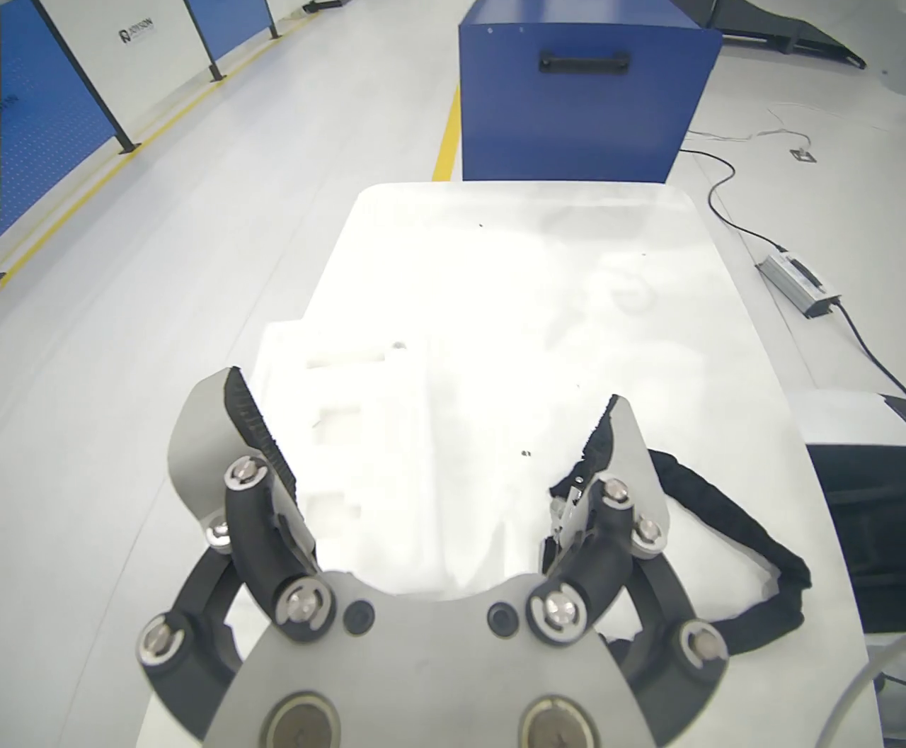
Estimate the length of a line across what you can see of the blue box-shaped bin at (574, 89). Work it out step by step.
Actual size ≈ 39.7 cm
Edge pixels: (461, 91), (701, 91)
Apparent size = 701 − 461 = 240 px
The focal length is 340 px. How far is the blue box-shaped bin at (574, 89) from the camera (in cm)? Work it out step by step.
Depth = focal length × actual size / apparent size = 340 × 39.7 / 240 = 56.2 cm
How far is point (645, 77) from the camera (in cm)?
50.4
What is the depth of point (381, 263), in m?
0.54
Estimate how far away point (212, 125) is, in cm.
244.2
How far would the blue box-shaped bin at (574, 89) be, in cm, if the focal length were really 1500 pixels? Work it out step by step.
Depth = focal length × actual size / apparent size = 1500 × 39.7 / 240 = 248.1 cm
